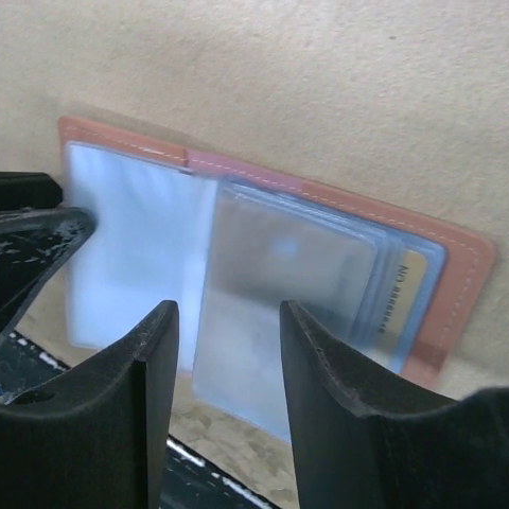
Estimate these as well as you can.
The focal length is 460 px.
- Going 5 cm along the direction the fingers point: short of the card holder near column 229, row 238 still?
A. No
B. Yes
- A. No
